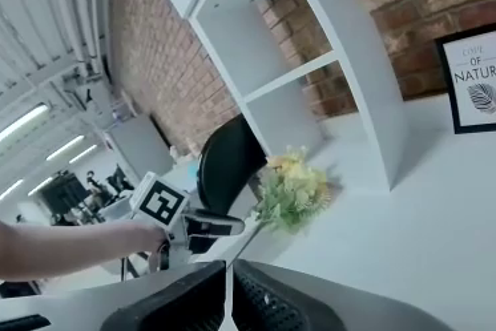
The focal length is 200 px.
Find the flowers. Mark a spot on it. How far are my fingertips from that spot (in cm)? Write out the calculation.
Where the fingertips would meet: pixel (217, 259), depth ≈ 10.7 cm
Flowers: pixel (294, 188), depth ≈ 37.2 cm
Ahead = object depth - fingertip depth = 37.2 - 10.7 = 26.5 cm
Right of the fingertips ≈ 13.1 cm
Down from the fingertips ≈ -0.8 cm
Total distance = √(ahead² + right² + down²) = √(26.5² + 13.1² + (-0.8)²) = 29.6 cm
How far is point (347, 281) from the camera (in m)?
0.216
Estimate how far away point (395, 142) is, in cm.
31.4
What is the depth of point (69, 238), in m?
0.243
